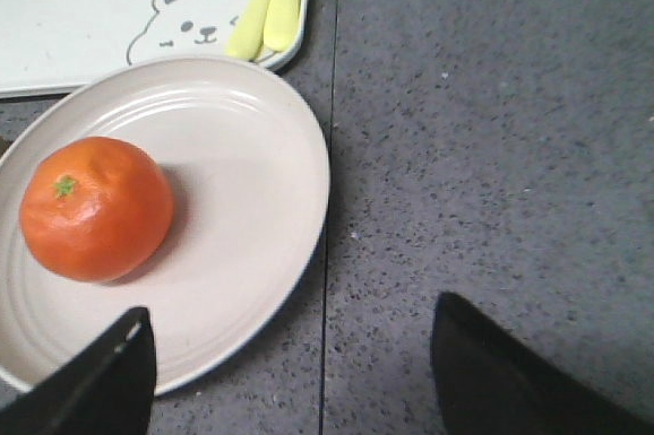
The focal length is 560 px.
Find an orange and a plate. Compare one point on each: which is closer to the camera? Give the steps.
Orange: pixel (96, 205), depth ≈ 25.1 cm
Plate: pixel (235, 139), depth ≈ 31.9 cm
Comparison: 25.1 < 31.9
Closer to the camera: orange
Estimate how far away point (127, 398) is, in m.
0.10
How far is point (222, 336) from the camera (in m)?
0.25
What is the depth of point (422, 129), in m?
0.30
